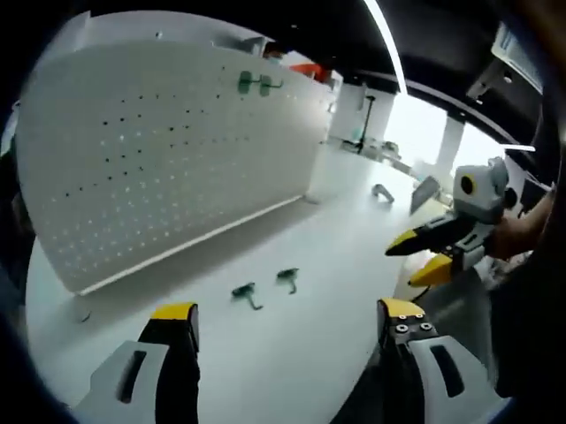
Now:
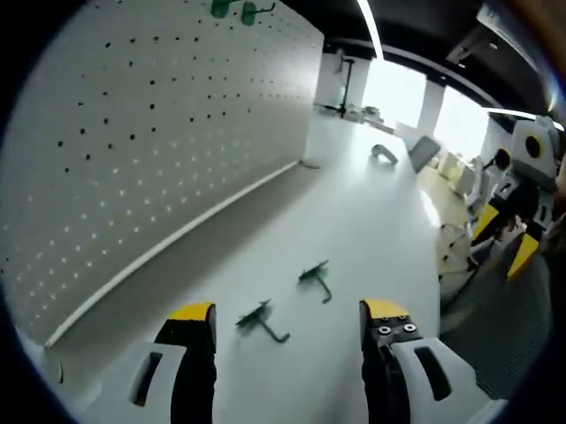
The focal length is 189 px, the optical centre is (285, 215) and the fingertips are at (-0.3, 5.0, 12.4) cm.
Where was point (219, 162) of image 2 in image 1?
[223, 193]
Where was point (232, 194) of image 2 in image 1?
[233, 220]
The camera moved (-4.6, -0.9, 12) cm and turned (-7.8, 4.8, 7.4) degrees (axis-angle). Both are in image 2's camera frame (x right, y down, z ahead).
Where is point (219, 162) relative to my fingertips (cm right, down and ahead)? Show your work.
Match in image 1: (223, 193)
Lens distortion: too large to triangulate
Depth by eye ≈ 25.6 cm
Right of the camera ≈ -9.6 cm
Down from the camera ≈ -7.7 cm
Offset = (right, down, depth) - fingertips = (-9.6, -7.7, 25.6) - (-0.3, 5.0, 12.4) = (-9.3, -12.7, 13.2) cm
If I closed now, would that point be between the fingertips? no
